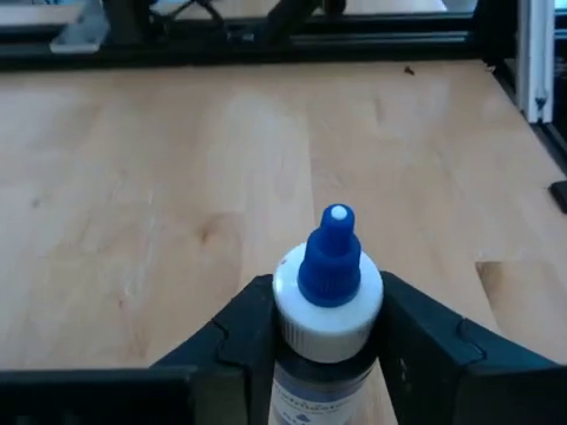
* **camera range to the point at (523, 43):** 32.6 centimeters.
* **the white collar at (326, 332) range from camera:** 8.3 centimeters.
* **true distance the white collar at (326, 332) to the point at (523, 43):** 35.6 centimeters.
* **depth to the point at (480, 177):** 27.8 centimeters.
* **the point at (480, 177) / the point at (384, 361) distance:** 23.0 centimeters.
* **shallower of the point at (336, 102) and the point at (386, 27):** The point at (336, 102).
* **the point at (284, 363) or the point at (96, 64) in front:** The point at (284, 363).
